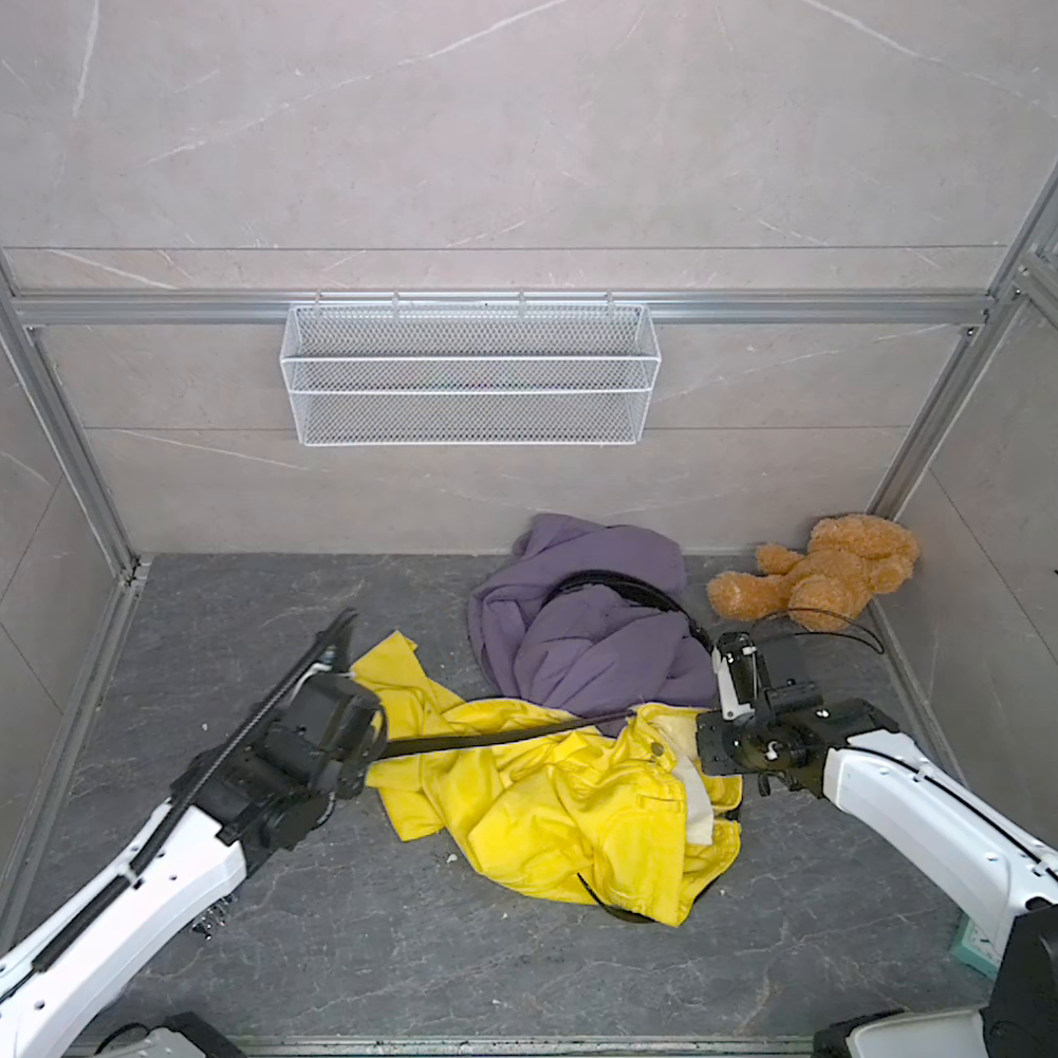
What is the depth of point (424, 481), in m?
1.153
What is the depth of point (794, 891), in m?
0.897
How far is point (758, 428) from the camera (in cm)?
108.5
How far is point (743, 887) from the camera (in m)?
0.900
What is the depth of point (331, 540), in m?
1.253
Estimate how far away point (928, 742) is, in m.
1.073
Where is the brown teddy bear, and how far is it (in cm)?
(848, 562), 110.9 cm
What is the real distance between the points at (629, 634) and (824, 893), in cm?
38.2
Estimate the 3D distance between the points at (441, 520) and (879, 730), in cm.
73.9
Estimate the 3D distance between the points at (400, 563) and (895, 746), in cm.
79.5
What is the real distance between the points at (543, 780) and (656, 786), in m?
0.131
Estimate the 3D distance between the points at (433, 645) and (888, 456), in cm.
71.8
